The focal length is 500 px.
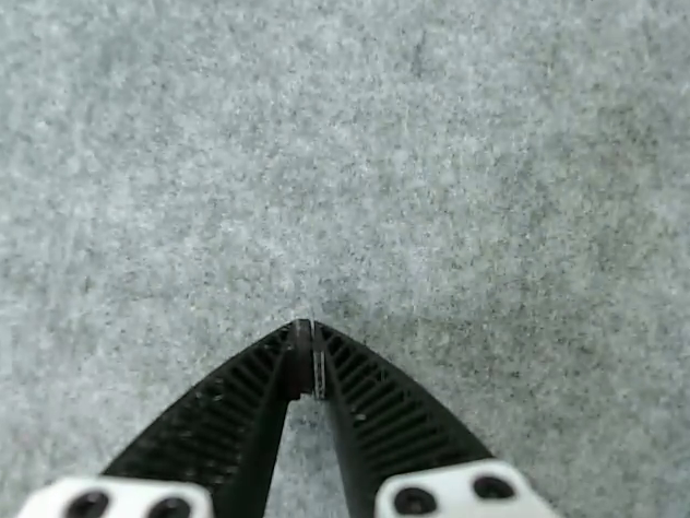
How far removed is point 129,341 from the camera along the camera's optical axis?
13.5cm

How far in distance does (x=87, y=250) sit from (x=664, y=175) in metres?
0.158

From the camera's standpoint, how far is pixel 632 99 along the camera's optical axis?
0.137 metres

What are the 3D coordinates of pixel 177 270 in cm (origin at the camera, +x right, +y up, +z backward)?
(-4.6, -0.3, -13.6)

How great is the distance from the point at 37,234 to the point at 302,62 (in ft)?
0.292

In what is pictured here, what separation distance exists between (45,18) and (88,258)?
7.2cm

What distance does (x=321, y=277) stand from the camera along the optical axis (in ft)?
0.444

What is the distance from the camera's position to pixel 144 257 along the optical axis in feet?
0.448

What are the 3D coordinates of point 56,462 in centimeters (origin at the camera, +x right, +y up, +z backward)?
(-7.8, -5.5, -13.4)

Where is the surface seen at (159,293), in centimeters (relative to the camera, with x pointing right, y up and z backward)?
(-5.1, -0.9, -13.6)

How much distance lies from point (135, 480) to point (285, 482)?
0.205 ft

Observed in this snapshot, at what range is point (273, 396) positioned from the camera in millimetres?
102

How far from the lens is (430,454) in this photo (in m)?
0.085

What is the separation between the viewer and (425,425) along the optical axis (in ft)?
0.297

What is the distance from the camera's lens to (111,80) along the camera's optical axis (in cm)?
14.1

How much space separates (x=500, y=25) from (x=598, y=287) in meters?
0.076

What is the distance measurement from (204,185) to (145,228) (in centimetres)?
2.0

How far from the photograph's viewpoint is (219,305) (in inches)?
5.33
